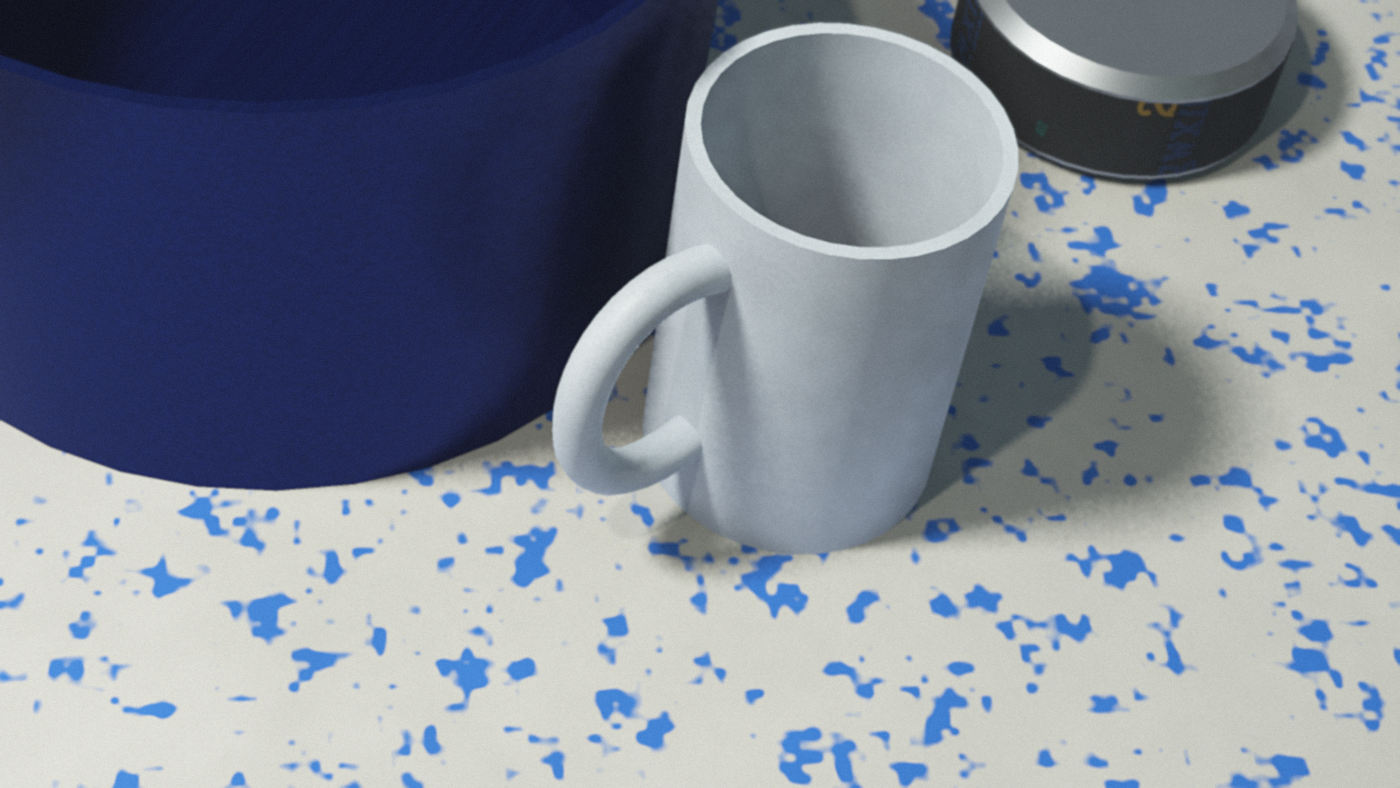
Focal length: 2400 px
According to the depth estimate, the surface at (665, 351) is 50.7 cm from the camera.
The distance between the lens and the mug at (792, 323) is 46.8 cm.
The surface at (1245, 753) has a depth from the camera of 50.3 cm.
